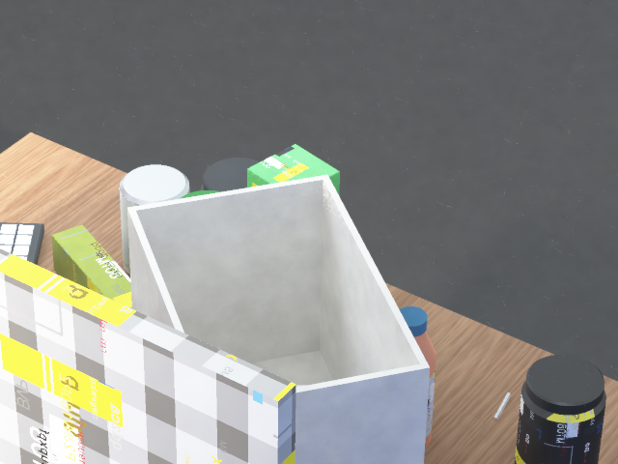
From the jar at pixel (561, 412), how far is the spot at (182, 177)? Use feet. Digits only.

1.7

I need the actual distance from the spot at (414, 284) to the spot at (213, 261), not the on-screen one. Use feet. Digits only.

4.9

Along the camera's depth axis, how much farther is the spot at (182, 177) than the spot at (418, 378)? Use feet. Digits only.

1.3

